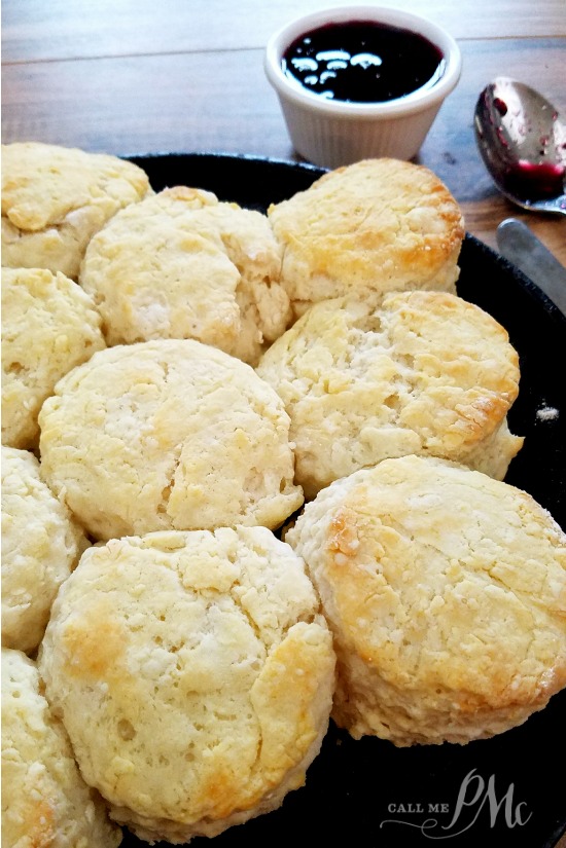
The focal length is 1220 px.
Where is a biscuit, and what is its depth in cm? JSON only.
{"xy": [191, 675], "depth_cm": 30.7}
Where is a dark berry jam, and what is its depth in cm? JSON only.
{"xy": [363, 62], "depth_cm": 45.1}
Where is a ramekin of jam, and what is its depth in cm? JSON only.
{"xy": [361, 82], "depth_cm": 44.6}
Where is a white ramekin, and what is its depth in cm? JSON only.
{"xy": [359, 119], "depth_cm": 44.0}
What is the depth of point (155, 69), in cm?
53.1
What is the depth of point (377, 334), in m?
0.358
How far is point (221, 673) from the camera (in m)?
0.309
